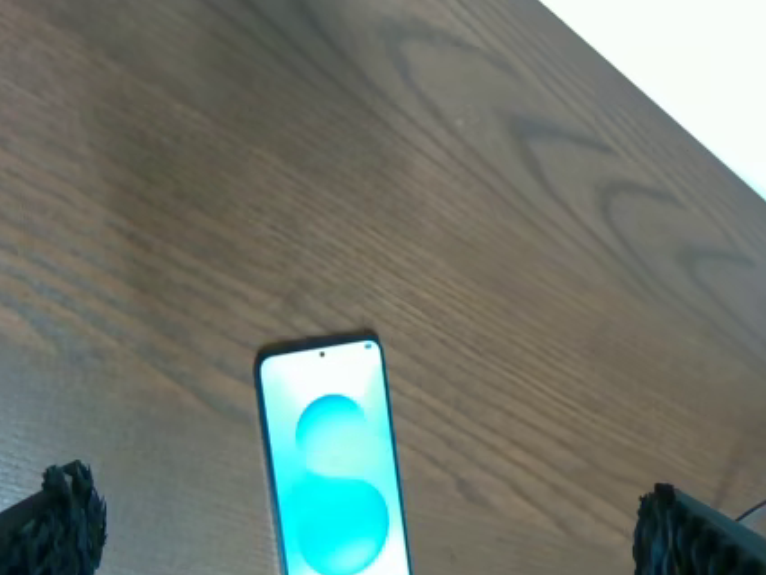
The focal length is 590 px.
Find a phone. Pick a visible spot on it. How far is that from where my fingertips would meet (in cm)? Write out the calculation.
Where the fingertips would meet: pixel (363, 521), depth ≈ 9.5 cm
Phone: pixel (321, 383), depth ≈ 32.3 cm
Ahead = object depth - fingertip depth = 32.3 - 9.5 = 22.8 cm
Right of the fingertips ≈ -2.5 cm
Down from the fingertips ≈ 0.4 cm
Total distance = √(ahead² + right² + down²) = √(22.8² + (-2.5)² + 0.4²) = 22.9 cm
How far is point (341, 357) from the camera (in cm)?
32.9
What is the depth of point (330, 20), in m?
0.345
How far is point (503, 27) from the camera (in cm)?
40.7
